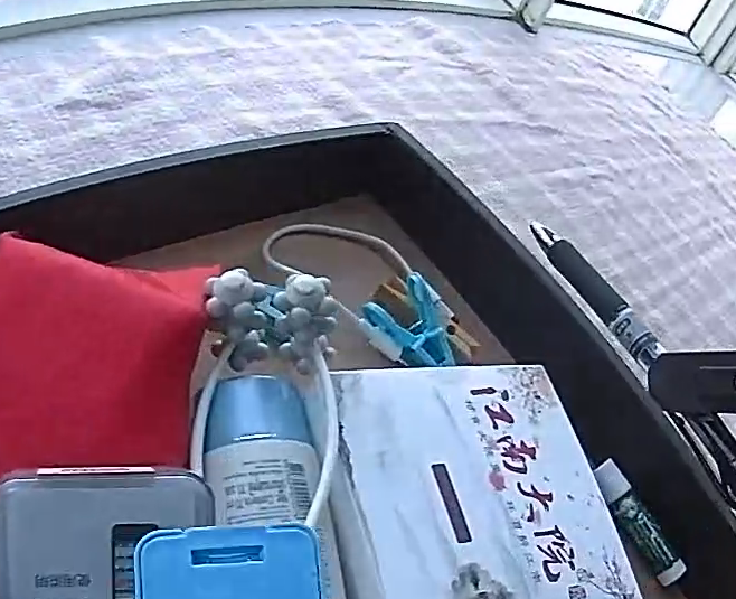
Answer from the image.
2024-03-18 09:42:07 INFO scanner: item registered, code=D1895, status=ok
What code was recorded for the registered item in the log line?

The recorded code was D1895.

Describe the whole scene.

A dark-rimmed tray filled with assorted small items rests on a pale, textured cloth. Inside are something red, a white box with Chinese writing, a bottle with a blue cap, light blue clips and grey bear-shaped ornaments on a cord. A pen with a dark grip is visible at the right, outside the tray.

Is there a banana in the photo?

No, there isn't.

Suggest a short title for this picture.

Tray of Assorted Small Items

Could you work out the distance between the point at (83, 571) and the red pouch at (49, 381)? Answer in mm. Just the number.

71

